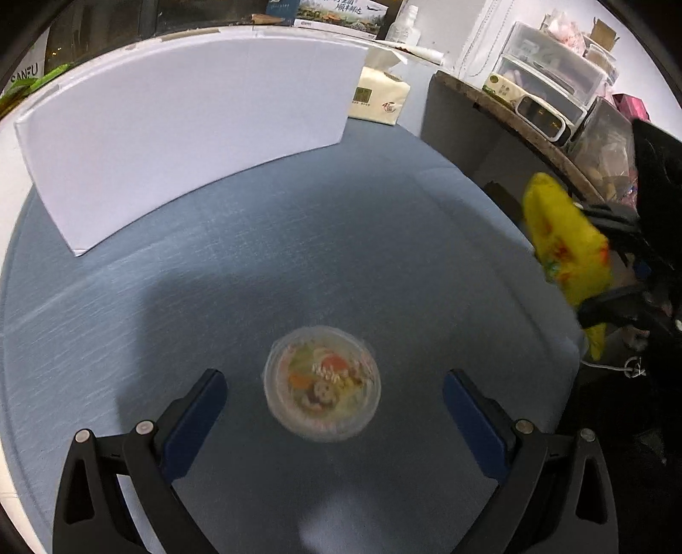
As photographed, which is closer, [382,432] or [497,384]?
[382,432]

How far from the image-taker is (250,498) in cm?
8.8

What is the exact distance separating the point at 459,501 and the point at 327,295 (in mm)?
150

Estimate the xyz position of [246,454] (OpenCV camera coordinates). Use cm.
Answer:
(-4.1, 7.3, 10.0)

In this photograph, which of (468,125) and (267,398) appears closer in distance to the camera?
(267,398)

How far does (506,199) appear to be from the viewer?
0.98 meters

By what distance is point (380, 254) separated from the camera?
182 mm

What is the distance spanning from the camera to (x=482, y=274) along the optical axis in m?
0.20

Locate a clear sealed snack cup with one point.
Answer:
(322,391)

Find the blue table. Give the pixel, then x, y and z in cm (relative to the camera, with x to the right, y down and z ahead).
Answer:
(341, 239), at (0.4, -3.9, 18.0)

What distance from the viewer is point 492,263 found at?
0.21 meters

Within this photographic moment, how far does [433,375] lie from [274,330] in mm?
95

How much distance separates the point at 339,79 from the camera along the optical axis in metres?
0.18

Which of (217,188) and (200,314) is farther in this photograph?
(217,188)

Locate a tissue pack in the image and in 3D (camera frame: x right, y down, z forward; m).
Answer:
(377, 98), at (0.058, -0.276, 0.290)

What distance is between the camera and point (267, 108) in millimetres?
161

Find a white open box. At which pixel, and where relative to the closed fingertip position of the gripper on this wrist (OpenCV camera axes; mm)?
(187, 128), offset (-99, -146, -3)

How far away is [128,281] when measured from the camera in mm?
125

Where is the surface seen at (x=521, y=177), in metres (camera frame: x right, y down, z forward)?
(0.852, -0.542, 0.894)

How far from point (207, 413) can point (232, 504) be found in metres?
0.05

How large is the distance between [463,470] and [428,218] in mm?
204
